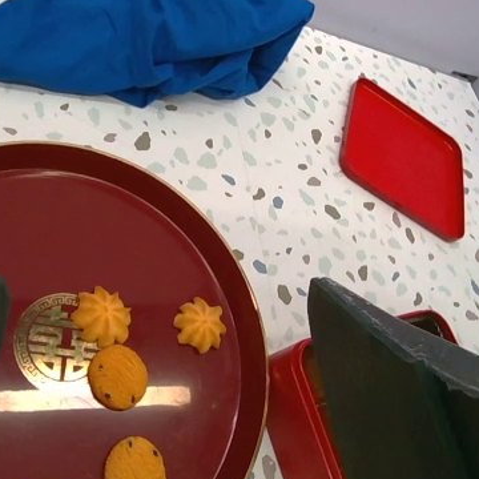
Query: I want to add a text label beside the gold emblem on its side facing the gripper. Should it go to the left or right of the gold emblem? Format: JSON
Result: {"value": "right"}
Query: The dark red plate located at (63, 220) lands on which side, right or left, if the image is flipped top-to-bottom? Format: JSON
Result: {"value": "left"}
Query: Suppose the round cookie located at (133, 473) gets towed away from the gold emblem. Which side of the round cookie is at the front, right or left? Format: JSON
Result: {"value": "right"}
Query: Where, right or left, would the round cookie be in a left-right mirrored copy of the picture? Format: JSON
Result: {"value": "right"}
